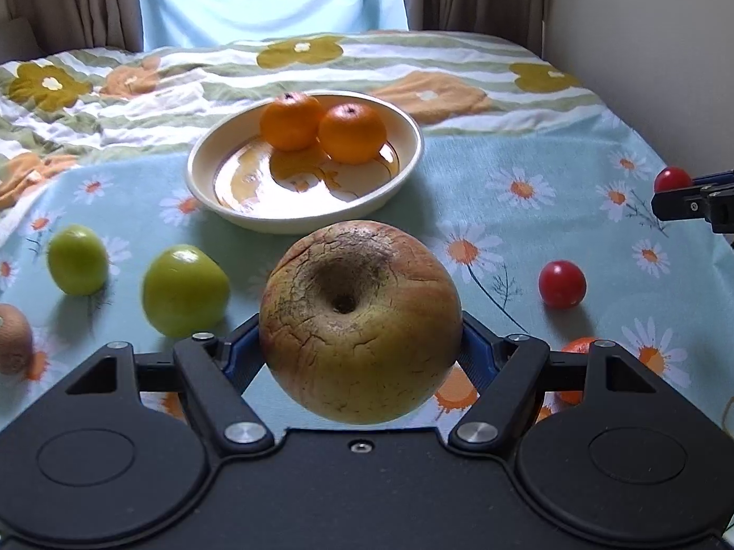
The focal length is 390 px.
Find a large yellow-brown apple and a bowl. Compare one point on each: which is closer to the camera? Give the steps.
Large yellow-brown apple: pixel (360, 311), depth ≈ 11.2 cm
Bowl: pixel (266, 190), depth ≈ 31.9 cm
Comparison: 11.2 < 31.9
Closer to the camera: large yellow-brown apple
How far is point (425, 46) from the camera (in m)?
1.093
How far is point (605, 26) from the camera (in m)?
0.899
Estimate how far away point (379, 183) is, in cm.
31.8
